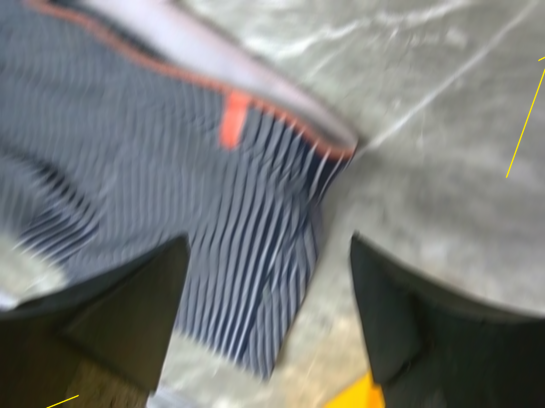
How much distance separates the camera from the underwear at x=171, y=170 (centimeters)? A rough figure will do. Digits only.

22

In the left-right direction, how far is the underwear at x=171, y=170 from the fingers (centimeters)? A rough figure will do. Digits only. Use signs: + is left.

+6

